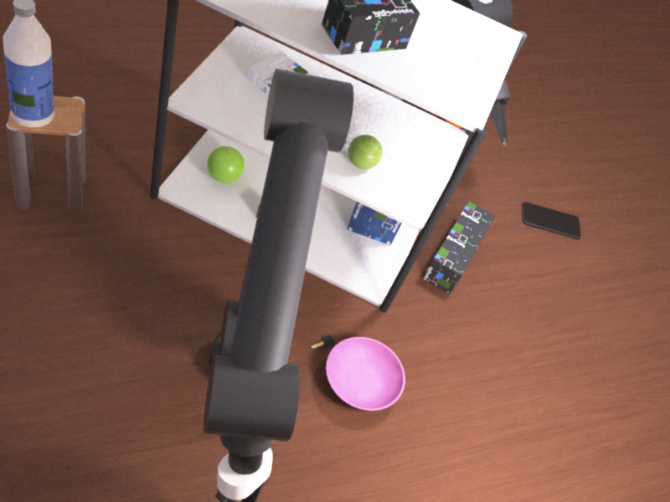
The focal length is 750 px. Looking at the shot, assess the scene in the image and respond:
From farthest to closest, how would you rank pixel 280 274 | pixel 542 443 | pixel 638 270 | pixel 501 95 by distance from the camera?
pixel 638 270, pixel 501 95, pixel 542 443, pixel 280 274

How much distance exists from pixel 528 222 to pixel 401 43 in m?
0.70

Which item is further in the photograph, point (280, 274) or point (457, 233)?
point (457, 233)

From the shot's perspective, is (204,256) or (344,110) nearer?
(344,110)

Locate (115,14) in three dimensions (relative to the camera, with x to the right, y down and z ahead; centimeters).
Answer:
(-53.0, -57.0, 179.7)

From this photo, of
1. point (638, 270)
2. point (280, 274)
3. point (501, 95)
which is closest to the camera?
point (280, 274)

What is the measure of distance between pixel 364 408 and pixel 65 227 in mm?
647

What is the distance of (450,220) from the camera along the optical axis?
1.66 metres

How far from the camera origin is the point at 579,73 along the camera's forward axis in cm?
215.7

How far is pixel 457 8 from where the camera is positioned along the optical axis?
1.28 metres

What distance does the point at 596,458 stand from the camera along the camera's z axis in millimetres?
1377

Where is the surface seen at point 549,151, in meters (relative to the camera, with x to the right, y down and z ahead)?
(0.547, -0.253, 1.898)

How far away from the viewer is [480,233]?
155.8 centimetres

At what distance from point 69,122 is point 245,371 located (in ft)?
2.09

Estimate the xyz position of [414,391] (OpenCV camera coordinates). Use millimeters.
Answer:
(145, 257, 1365)

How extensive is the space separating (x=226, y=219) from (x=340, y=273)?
25.1 centimetres

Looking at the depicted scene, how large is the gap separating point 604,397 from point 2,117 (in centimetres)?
133.0

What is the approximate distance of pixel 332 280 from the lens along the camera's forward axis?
1.46 metres

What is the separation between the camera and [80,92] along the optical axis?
5.286 feet

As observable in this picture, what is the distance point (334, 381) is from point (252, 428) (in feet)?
1.49

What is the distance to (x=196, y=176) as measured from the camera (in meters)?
1.54

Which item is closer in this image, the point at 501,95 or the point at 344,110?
the point at 344,110

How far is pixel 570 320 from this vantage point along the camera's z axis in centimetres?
156.6
